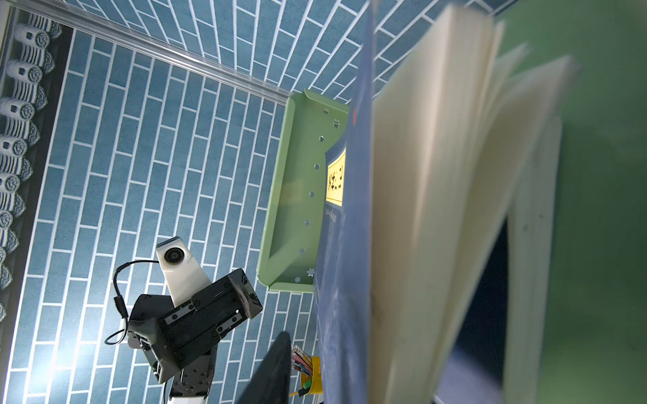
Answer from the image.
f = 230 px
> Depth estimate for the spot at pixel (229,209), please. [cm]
69.9 centimetres
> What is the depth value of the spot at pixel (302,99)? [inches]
9.7 inches
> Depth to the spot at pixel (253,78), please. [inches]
26.7 inches
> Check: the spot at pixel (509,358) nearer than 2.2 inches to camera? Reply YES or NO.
NO
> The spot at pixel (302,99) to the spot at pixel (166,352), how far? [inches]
11.5 inches
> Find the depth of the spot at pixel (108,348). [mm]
609 millimetres
